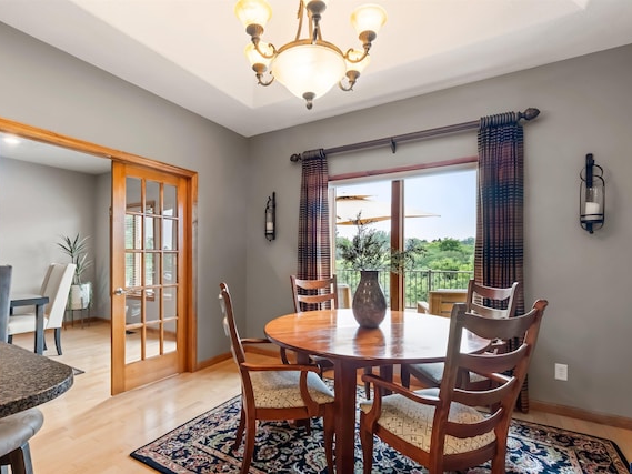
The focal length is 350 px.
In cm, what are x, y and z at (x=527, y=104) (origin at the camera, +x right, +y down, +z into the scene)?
(165, -103, 276)

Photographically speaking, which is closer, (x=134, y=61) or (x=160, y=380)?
(x=134, y=61)

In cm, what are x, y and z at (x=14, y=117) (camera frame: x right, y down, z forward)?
(-197, -78, 222)

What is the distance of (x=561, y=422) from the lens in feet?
8.17

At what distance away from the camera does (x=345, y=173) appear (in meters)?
3.58

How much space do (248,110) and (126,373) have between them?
2.67 meters

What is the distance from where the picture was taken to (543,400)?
2.65 meters

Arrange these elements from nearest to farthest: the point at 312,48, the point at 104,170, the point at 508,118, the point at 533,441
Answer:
the point at 312,48 → the point at 533,441 → the point at 508,118 → the point at 104,170

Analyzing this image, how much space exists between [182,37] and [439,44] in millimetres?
1893

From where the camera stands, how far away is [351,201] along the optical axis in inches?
149

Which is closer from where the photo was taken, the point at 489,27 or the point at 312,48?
the point at 312,48

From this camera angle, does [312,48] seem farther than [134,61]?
No

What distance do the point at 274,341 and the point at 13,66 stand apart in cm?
246

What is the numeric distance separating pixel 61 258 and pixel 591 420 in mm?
6902

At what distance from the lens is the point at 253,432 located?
179cm

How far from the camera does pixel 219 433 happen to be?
225 cm

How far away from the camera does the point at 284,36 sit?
107 inches

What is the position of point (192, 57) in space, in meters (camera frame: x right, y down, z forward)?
(-0.97, -1.42, 2.72)

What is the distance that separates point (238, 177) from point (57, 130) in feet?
6.24

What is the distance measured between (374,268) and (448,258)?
146cm

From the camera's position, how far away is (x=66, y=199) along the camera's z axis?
18.7 ft

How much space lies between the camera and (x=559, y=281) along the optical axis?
104 inches

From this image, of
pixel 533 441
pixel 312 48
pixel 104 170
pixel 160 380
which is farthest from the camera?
pixel 104 170
